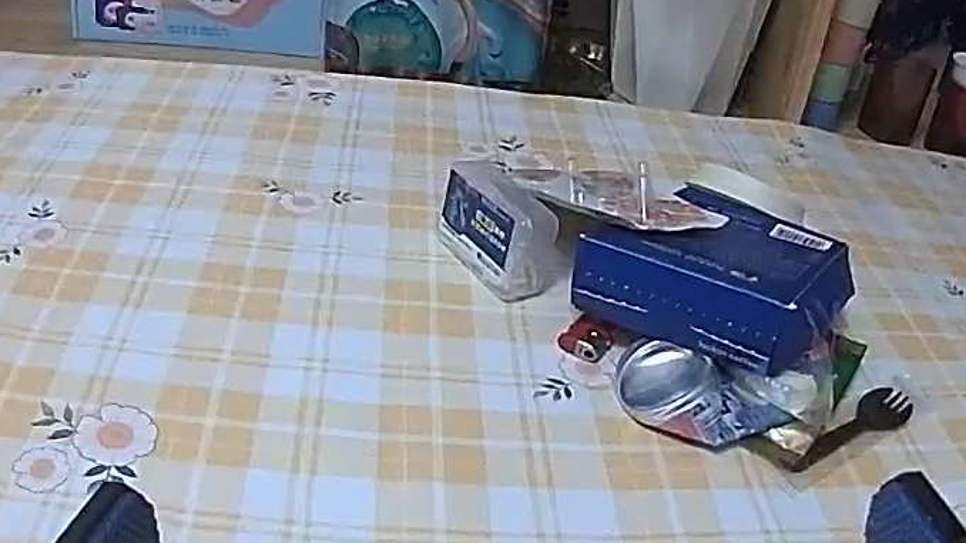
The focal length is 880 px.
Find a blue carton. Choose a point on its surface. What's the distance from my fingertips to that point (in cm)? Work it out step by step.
Where the fingertips would meet: at (503, 460), depth: about 13.1 cm
Blue carton: at (752, 291), depth: about 40.3 cm
Forward = object depth - fingertip depth = 40.3 - 13.1 = 27.2 cm
Right of the fingertips: about 11.7 cm
Down from the fingertips: about -0.7 cm
Straight-line distance = sqrt(forward^2 + right^2 + down^2) = sqrt(27.2^2 + 11.7^2 + (-0.7)^2) = 29.6 cm
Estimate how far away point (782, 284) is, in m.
0.423
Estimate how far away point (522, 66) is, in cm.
77.0
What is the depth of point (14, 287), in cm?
43.0
